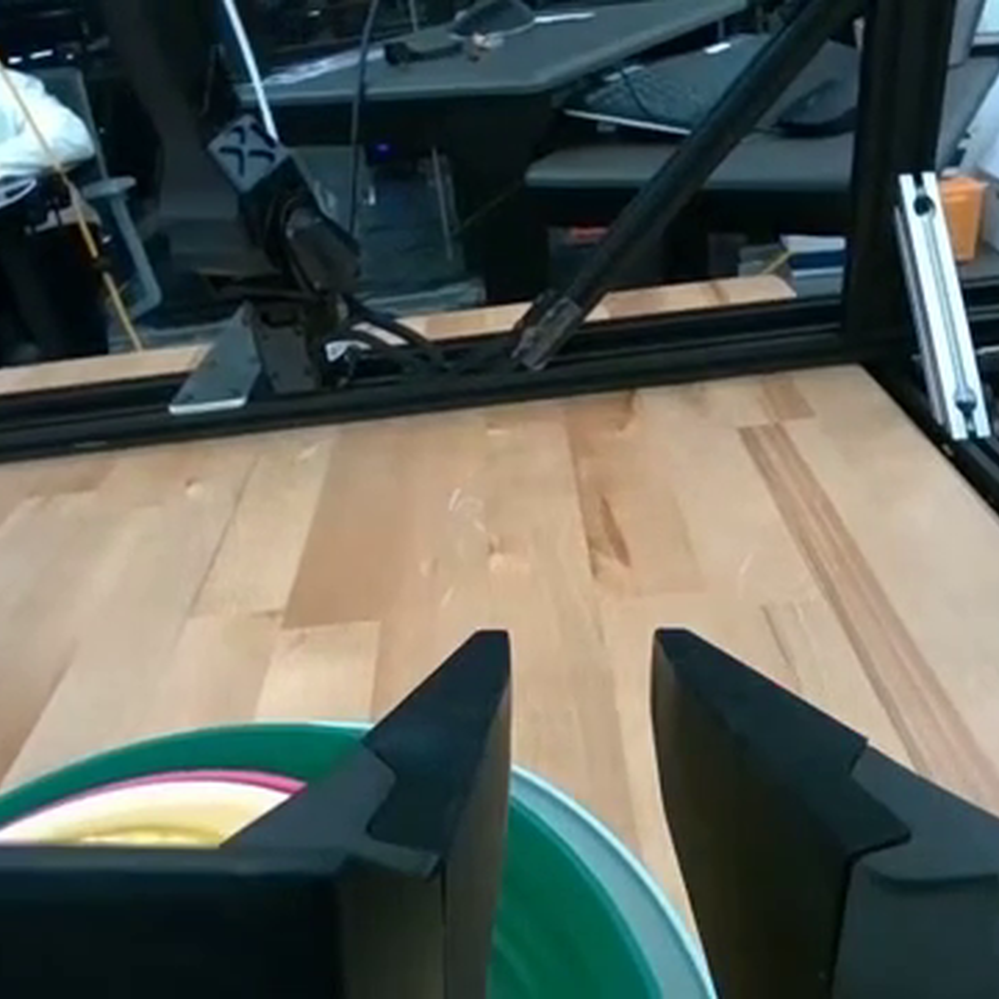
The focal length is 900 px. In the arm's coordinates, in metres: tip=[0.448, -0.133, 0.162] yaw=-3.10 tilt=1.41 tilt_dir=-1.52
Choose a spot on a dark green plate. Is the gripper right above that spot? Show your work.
Dark green plate: at (561, 939)
Spot straight below the gripper: below the image
Error right in the image ≈ -0.005 m
Error up in the image ≈ 0.060 m
Image right, in the arm's axes = (cos(yaw), sin(yaw)) = (cos(-3.10), sin(-3.10)) = (-0.999, -0.042)
Image up, in the arm's axes = (-sin(yaw), cos(yaw)) = (0.042, -0.999)
Move = error right · image right + error up · image up = -0.005 · (-0.999, -0.042) + 0.060 · (0.042, -0.999) = (0.008, -0.060) m
New position = tip + move = (0.448, -0.133) + (0.008, -0.060) = (0.456, -0.193) m
Length of the move = √(0.008² + (-0.060)²) = 0.061 m
Lined up (within 0.02 m)? 0.061 ≥ 0.02, so no
